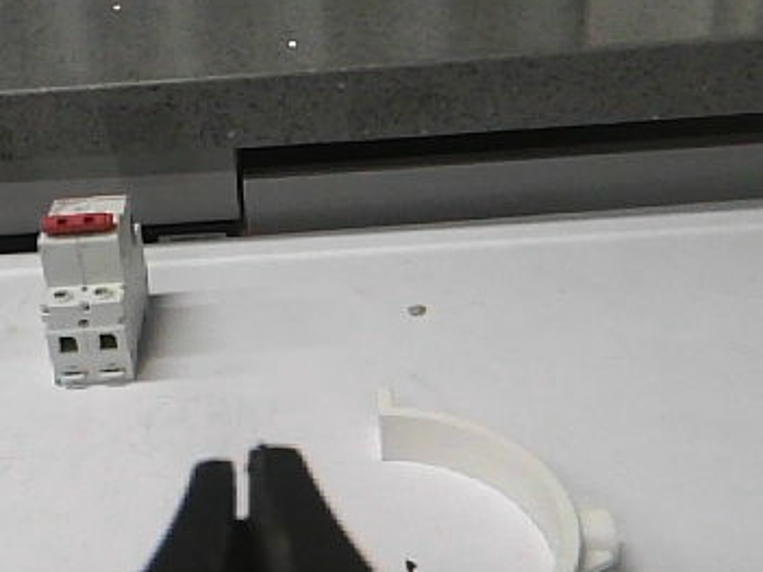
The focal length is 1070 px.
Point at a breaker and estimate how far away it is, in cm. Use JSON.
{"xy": [92, 238], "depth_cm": 46.2}
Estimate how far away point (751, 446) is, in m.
0.403
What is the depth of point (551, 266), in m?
0.537
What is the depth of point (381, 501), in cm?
39.4
